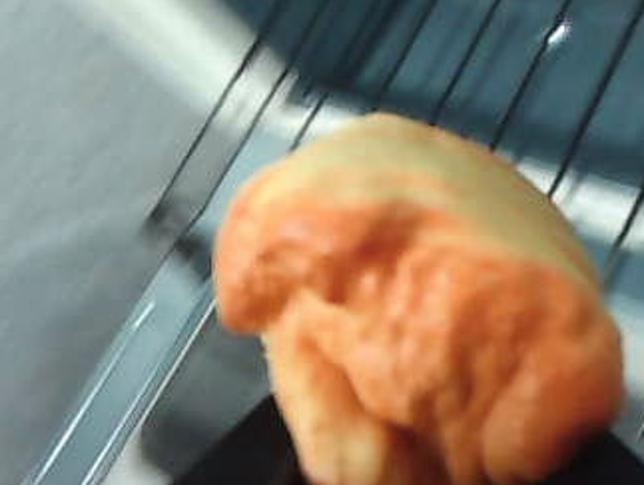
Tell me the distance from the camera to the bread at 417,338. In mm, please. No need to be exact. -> Around 80 millimeters
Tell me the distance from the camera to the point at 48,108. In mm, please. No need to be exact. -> Around 518 millimeters
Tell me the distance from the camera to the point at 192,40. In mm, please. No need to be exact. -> Around 312 millimeters
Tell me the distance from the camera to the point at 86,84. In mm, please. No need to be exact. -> Around 510 millimeters
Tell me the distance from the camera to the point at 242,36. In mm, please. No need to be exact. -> Around 319 millimeters
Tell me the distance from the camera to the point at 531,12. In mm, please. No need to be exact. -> Around 334 millimeters
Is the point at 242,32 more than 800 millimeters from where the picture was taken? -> No
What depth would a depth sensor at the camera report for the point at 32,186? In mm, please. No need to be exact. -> Around 492 millimeters
